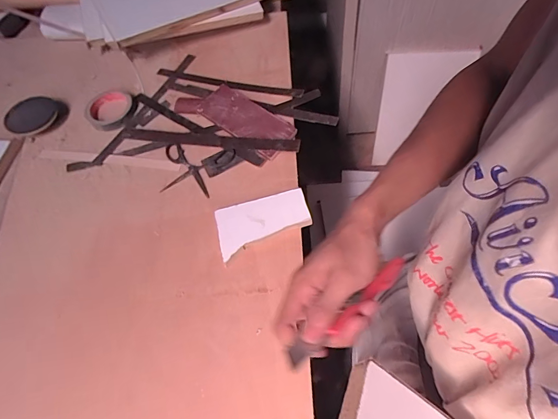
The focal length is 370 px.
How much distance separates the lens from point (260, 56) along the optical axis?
79.3cm

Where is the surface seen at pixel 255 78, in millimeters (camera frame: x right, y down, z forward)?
(-49, -275, 763)

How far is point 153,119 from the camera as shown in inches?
27.98

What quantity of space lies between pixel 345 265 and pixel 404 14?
3.610 ft

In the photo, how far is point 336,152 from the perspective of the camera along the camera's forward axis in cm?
171.2

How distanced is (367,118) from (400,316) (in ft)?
4.300

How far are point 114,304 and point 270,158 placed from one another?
33.4cm

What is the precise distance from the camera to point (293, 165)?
0.617 metres

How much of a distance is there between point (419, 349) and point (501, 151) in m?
0.224

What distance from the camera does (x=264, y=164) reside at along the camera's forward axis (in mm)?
637

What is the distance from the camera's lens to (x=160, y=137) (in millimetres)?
687

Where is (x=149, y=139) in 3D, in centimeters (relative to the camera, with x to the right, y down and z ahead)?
(-24.2, -13.1, 69.0)

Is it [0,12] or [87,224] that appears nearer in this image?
[87,224]

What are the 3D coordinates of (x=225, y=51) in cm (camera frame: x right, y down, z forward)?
(-11.5, -34.5, 79.2)

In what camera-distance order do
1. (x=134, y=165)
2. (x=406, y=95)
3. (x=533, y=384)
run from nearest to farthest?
1. (x=533, y=384)
2. (x=134, y=165)
3. (x=406, y=95)

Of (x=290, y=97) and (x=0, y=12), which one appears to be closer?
(x=290, y=97)

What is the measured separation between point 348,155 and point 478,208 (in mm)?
1496

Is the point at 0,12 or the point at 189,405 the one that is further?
the point at 0,12

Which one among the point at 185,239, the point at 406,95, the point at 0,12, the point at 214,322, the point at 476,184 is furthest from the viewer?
the point at 406,95

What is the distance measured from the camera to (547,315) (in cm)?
20.5

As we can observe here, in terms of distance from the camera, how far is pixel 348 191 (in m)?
1.353

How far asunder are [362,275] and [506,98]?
184 millimetres

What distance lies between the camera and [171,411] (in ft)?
1.539
